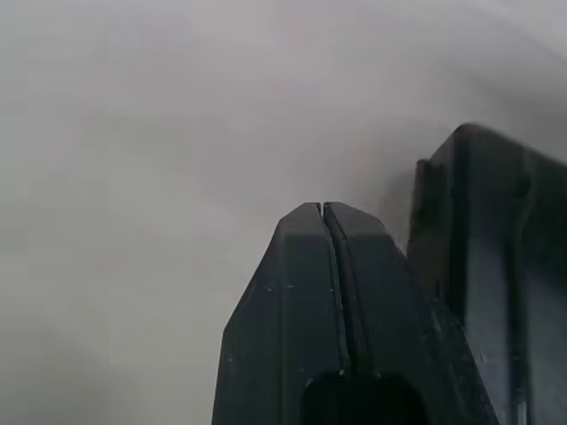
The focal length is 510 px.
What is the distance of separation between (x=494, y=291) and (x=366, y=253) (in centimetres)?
10.3

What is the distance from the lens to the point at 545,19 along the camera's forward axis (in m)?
0.318

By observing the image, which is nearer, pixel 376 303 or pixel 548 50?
pixel 376 303

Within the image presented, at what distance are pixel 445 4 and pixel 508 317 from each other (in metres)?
0.201

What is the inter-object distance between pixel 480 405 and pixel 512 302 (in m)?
0.112

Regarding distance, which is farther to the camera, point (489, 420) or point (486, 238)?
point (486, 238)

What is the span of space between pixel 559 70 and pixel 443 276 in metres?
0.201

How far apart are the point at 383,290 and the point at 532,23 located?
0.311m

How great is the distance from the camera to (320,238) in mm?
73

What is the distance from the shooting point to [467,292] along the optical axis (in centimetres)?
15.2

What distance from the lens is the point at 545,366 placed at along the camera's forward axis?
14.8 centimetres

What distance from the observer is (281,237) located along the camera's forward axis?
0.074 m

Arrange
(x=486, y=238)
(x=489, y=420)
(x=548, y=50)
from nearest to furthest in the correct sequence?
(x=489, y=420) → (x=486, y=238) → (x=548, y=50)

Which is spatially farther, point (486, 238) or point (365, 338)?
point (486, 238)

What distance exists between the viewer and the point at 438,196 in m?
0.179

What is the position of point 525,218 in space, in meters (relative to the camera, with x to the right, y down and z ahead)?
(0.083, 0.002, 0.175)

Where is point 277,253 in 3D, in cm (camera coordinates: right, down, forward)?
(-0.1, 0.6, 7.1)

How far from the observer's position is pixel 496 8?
304 millimetres

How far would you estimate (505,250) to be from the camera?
165 millimetres

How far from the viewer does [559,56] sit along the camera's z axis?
0.299 metres

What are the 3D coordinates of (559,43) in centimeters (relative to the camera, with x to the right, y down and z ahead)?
(17.1, -10.5, 30.7)

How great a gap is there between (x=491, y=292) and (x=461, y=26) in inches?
7.11

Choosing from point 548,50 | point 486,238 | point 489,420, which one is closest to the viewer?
point 489,420
